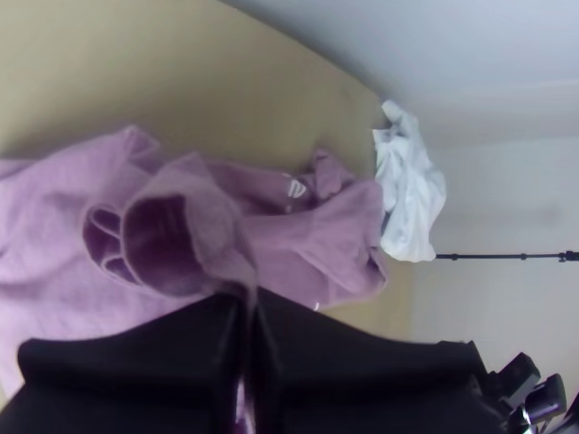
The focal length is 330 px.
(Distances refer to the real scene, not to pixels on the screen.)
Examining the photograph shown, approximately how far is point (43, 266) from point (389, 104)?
597 millimetres

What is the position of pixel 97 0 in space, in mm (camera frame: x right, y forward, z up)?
(-131, 165, 156)

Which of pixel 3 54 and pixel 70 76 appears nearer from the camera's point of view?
pixel 3 54

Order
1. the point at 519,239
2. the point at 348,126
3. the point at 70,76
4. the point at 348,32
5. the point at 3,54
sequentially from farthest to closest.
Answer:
the point at 519,239
the point at 348,32
the point at 348,126
the point at 70,76
the point at 3,54

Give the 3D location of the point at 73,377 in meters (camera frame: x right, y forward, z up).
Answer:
(-0.031, 0.036, -0.024)

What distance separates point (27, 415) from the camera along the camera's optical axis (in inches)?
1.20

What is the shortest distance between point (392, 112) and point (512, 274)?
1.354 m

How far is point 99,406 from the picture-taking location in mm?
37

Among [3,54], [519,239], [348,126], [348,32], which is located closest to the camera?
[3,54]

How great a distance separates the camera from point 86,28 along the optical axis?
0.162m

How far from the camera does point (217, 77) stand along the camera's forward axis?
0.259m

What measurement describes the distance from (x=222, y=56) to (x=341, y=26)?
0.343 metres

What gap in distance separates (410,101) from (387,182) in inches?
22.92

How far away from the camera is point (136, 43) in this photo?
195 millimetres

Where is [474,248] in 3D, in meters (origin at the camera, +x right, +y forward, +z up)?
(1.046, 1.625, -0.179)

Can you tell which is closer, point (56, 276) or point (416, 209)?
point (56, 276)

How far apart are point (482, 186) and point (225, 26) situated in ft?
5.847

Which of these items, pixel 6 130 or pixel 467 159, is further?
pixel 467 159

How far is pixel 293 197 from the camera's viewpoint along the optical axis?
307mm

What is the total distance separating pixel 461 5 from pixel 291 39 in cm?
33.1

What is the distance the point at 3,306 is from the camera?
115 mm

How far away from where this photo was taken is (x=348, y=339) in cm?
6.0

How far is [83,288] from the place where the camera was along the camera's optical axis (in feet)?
0.519
